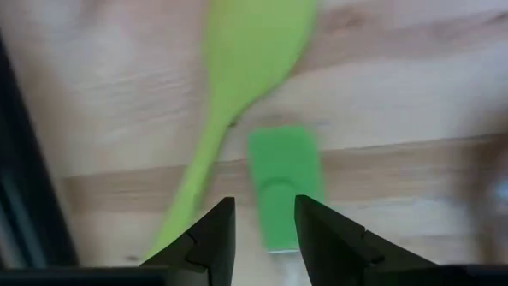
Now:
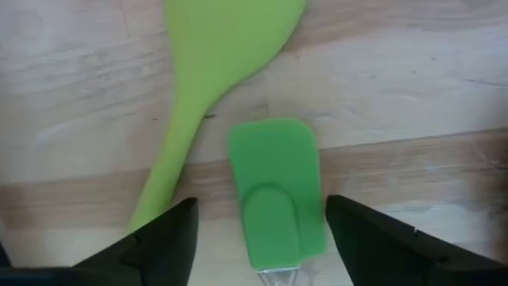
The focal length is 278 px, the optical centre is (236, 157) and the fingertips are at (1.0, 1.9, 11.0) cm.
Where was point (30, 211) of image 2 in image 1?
[92, 198]
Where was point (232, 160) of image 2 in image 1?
[250, 159]
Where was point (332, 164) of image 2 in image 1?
[330, 164]
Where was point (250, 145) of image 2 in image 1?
[265, 146]
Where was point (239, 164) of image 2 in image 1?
[256, 162]
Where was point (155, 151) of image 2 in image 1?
[190, 151]
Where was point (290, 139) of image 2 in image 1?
[297, 141]
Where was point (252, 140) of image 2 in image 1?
[267, 142]
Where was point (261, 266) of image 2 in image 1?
[271, 248]
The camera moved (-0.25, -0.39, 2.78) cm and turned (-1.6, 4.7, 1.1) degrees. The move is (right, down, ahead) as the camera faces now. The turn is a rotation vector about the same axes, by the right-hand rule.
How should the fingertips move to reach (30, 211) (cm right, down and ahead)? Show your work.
Match in image 1: (92, 198)
Lens distortion: small
With the camera's turn undone = (92, 198) rotated by (1.6, -4.7, -1.1) degrees = (63, 195)
Disparity in x = 63 − 30 = 33 px
Pixels from centre = 63 − 236 = -173 px
Depth = (focal length × move right − pixels from centre × move ahead) / disparity = (278 × (-0.25) − (-173) × 2.78) / 33 = (-69.5 − (-480.94)) / 33 = 411.44 / 33 = 12.5 cm
Right of the camera ≈ -9.4 cm
Down from the camera ≈ 2.5 cm
Offset = (right, down, depth) − fingertips = (-9.4, 2.5, 12.5) − (1.0, 1.9, 11.0) = (-10.4, 0.6, 1.5) cm
Between the fingers? no
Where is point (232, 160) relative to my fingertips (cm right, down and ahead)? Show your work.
Match in image 1: (250, 159)
Lens distortion: small, but there's too little parallax to triangulate reliably
Estimated depth ≈ 10.0 cm
Right of the camera = (x − centre x) × depth / focal length = (232 − 236) × 10.0 / 278 = -0.1 cm
Down from the camera = (y − centre y) × depth / focal length = (160 − 157) × 10.0 / 278 = 0.1 cm
Offset = (right, down, depth) − fingertips = (-0.1, 0.1, 10.0) − (1.0, 1.9, 11.0) = (-1.1, -1.8, -1.0) cm
Between the fingers? no
